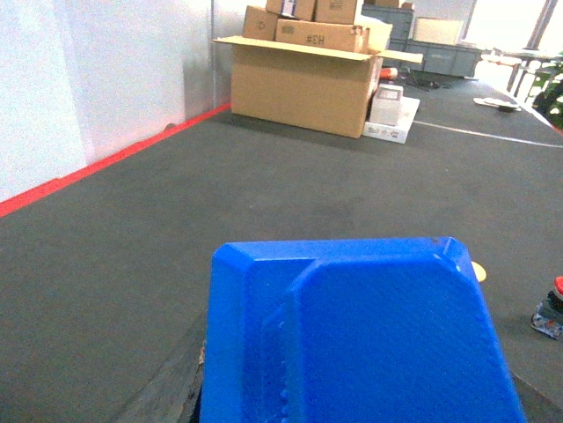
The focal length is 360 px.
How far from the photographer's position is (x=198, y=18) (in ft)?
3.546

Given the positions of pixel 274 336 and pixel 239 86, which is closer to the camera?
pixel 274 336

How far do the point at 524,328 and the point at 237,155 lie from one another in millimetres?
724

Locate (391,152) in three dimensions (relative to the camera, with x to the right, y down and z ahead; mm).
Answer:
(310, -202, 1068)

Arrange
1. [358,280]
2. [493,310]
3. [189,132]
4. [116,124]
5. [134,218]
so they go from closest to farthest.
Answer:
[358,280] < [493,310] < [134,218] < [116,124] < [189,132]

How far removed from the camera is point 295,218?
69.1cm

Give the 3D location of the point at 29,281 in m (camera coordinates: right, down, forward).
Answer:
(-0.356, 0.085, 0.486)

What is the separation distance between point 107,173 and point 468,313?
0.854 metres

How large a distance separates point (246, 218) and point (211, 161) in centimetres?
28.8

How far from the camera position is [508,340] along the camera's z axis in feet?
1.519

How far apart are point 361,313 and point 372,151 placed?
1058mm

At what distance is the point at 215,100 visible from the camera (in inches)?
51.26

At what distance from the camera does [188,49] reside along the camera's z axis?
108.1 cm

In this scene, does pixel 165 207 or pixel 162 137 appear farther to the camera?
pixel 162 137

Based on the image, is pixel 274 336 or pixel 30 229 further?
pixel 30 229

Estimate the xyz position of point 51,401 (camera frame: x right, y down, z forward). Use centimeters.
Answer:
(-23.6, 18.1, 35.3)

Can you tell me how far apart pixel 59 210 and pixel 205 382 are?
70.8 centimetres

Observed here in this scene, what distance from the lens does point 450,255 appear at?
0.066 meters

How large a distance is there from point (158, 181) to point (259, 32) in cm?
65.9

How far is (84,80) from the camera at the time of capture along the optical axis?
76.2 cm

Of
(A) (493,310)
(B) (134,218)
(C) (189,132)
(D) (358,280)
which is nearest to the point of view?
(D) (358,280)

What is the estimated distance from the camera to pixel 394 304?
62 millimetres

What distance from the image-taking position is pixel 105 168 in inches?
31.69
